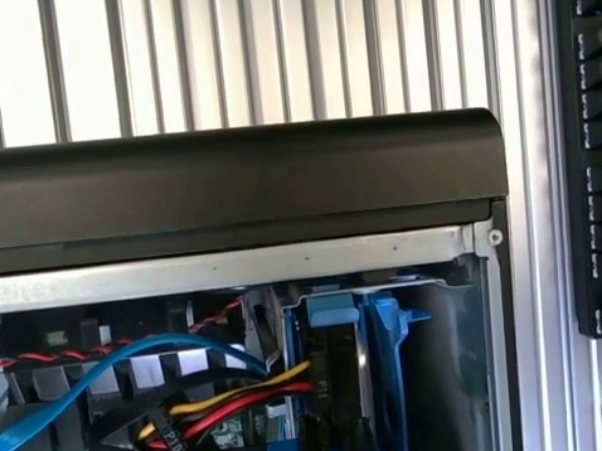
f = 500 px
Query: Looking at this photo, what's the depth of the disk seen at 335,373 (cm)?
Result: 17.0 cm.
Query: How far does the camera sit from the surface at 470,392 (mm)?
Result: The surface at 470,392 sits about 191 mm away.
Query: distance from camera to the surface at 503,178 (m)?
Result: Estimated at 0.158 m.
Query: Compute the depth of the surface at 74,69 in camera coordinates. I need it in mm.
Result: Somewhere near 305 mm.
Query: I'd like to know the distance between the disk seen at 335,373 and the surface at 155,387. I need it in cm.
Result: About 8.8 cm.
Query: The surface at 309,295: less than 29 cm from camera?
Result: yes
